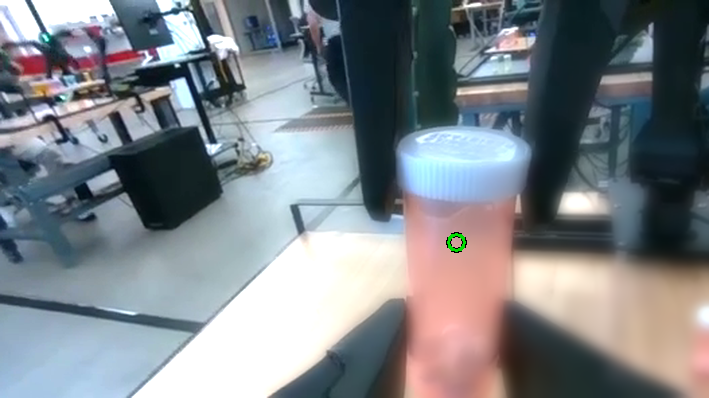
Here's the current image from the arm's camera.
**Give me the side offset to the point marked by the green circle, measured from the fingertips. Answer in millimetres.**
3 mm to the left

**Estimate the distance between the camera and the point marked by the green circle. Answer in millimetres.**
about 87 mm

